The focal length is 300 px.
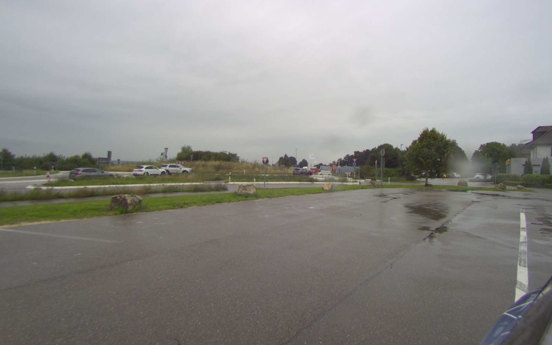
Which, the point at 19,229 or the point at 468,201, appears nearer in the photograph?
the point at 19,229

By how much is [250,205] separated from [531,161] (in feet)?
180

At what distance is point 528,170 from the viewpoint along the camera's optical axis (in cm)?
4688

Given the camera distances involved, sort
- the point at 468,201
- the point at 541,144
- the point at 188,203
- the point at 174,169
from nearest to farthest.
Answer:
the point at 188,203, the point at 468,201, the point at 174,169, the point at 541,144

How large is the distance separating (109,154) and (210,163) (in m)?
22.3

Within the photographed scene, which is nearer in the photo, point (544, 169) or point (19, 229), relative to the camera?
point (19, 229)

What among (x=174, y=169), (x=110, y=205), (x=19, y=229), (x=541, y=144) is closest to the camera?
(x=19, y=229)

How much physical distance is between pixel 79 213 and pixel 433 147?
28949 millimetres

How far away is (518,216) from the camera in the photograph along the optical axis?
9289 mm

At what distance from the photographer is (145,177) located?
33.9m

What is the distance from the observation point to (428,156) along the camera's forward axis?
2833 cm

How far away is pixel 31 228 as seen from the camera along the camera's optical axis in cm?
600

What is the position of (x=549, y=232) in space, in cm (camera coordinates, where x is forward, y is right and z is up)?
(682, 623, -131)

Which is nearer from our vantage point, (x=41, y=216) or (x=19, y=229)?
(x=19, y=229)

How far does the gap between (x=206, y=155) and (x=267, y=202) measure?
58.2 metres

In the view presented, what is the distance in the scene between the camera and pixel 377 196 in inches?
552

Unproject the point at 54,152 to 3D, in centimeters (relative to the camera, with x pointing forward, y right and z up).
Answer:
(7836, -5888, 510)

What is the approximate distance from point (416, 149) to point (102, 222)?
1124 inches

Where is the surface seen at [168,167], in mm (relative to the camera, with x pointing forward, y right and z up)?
(45884, -16626, 702)

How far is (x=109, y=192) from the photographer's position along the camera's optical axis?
822 inches

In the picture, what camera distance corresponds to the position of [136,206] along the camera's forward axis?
855 cm

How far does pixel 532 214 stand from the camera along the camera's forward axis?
961 cm

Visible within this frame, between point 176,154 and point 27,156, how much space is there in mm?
43917
